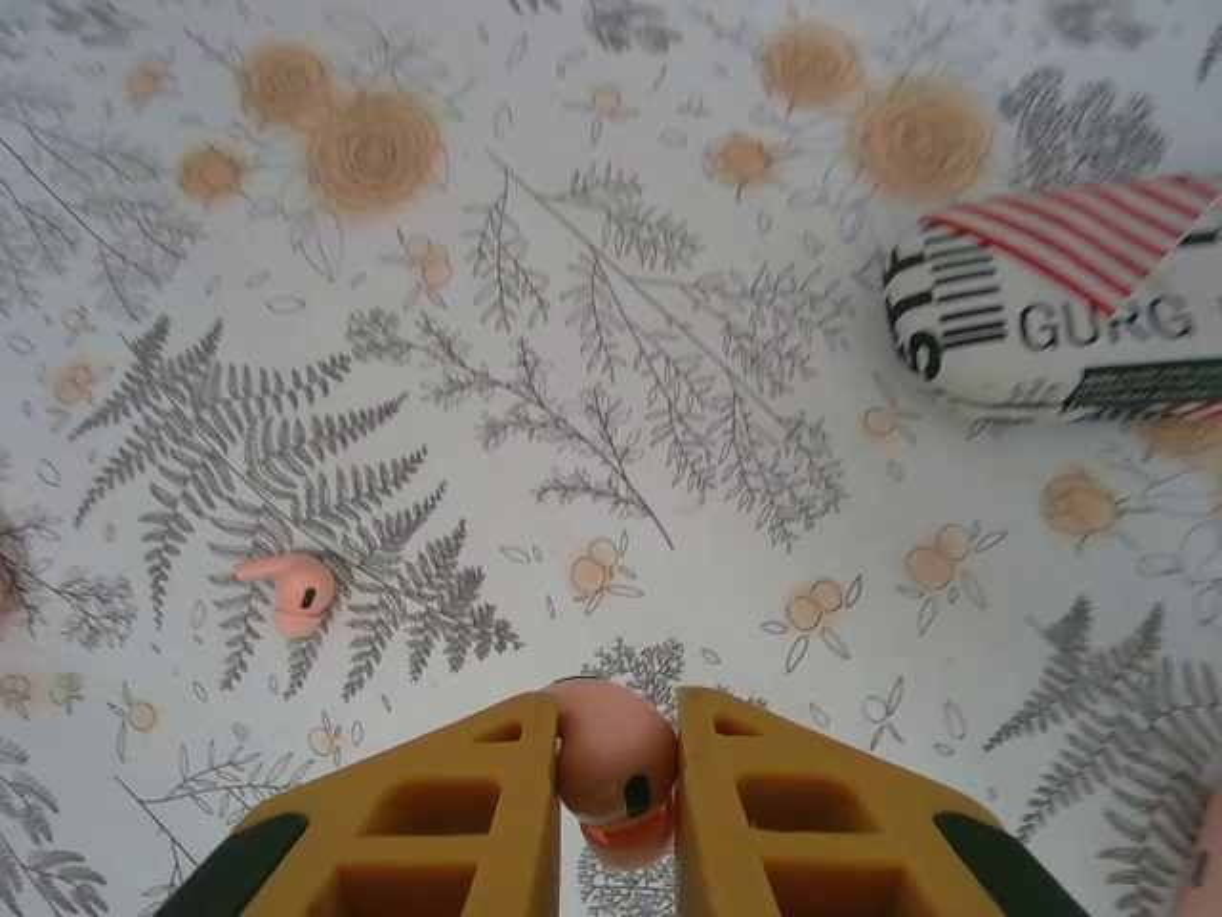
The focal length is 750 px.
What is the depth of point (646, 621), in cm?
21.4
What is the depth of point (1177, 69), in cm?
22.4
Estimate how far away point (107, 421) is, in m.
0.24
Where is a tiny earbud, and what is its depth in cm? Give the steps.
Location: (302, 581)
Edges: (269, 558), (319, 620)
Apparent size = √((319 - 269)² + (620 - 558)²) = 80 px
True size ≈ 2.4 cm
Depth = focal length × true size / apparent size = 750 × 2.4 / 80 = 22.5 cm
